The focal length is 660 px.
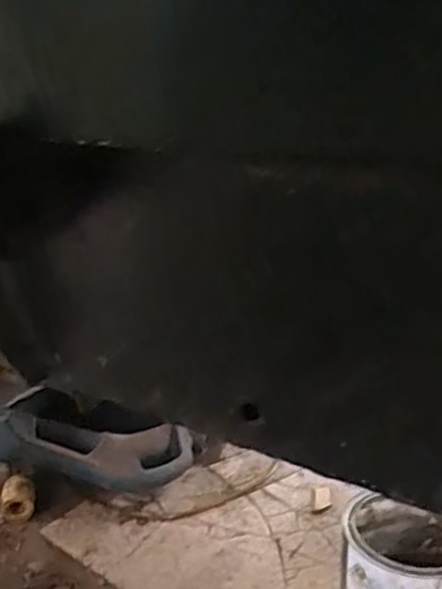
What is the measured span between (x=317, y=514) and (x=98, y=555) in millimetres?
315

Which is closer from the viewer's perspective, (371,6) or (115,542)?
(371,6)

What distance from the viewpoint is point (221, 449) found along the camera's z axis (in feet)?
3.592

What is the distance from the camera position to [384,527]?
79.7cm

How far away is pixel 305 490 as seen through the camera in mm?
1006

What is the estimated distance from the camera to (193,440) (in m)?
1.101

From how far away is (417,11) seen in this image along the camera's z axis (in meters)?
0.451

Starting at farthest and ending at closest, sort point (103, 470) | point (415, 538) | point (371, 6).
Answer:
point (103, 470), point (415, 538), point (371, 6)

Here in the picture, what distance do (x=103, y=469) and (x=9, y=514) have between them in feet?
0.485

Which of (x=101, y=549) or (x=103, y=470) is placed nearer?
(x=101, y=549)

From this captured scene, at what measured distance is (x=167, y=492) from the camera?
99.7 cm

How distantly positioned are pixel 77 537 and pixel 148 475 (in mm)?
139

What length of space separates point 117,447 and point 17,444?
6.00 inches

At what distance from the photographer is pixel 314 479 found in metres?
1.029

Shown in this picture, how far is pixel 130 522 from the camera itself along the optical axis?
36.94 inches

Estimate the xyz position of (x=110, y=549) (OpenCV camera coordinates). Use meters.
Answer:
(-0.152, 0.350, 0.885)

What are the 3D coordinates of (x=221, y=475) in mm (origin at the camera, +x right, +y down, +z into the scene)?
(-1, 294, 1063)

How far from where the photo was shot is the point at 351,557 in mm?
697

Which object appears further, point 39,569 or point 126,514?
point 126,514

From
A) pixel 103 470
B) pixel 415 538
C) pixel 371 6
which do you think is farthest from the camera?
pixel 103 470

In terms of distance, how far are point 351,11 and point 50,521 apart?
0.797 m

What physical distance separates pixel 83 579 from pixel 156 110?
0.672 m

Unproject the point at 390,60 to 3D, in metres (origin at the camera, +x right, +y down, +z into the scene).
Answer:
(0.119, -0.164, 0.479)
